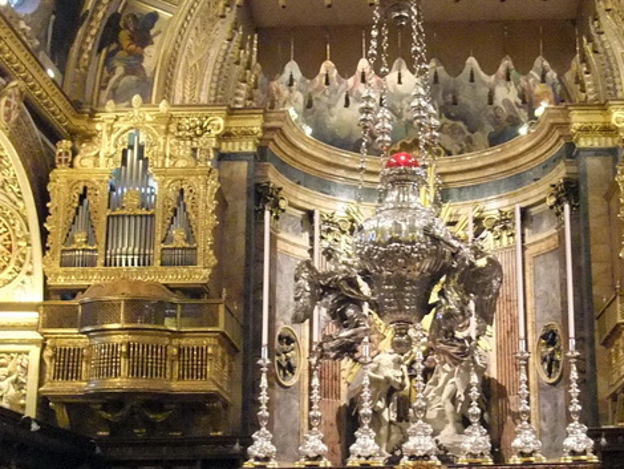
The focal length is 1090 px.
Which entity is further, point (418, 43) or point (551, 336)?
point (551, 336)

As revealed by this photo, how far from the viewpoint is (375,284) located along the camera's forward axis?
10.0 meters

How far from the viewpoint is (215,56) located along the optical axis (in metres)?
16.2

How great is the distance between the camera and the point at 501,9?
36.6 feet

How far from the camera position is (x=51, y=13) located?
15.2 metres

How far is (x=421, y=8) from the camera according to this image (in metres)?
11.2

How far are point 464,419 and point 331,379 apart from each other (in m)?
3.32

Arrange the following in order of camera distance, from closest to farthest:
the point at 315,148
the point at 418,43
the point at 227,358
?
the point at 418,43 < the point at 227,358 < the point at 315,148

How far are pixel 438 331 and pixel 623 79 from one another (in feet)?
22.8

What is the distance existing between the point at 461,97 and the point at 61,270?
23.7 feet

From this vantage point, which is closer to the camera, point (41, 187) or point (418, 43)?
point (418, 43)

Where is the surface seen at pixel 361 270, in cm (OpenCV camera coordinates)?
(46, 33, 1005)

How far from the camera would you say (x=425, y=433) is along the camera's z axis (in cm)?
941

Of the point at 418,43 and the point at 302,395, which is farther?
the point at 302,395

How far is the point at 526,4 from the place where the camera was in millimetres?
11019

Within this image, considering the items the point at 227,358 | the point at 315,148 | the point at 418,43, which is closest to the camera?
the point at 418,43

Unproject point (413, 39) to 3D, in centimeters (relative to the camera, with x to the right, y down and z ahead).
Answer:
(102, -195, 1105)

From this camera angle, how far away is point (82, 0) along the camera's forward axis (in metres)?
16.0

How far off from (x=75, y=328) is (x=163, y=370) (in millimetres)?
1507

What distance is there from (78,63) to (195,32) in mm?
1747

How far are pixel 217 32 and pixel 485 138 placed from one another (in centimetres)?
469

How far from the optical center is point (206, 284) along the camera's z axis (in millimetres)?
14361

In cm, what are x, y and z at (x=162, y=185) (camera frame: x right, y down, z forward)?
(-196, -64, 1483)
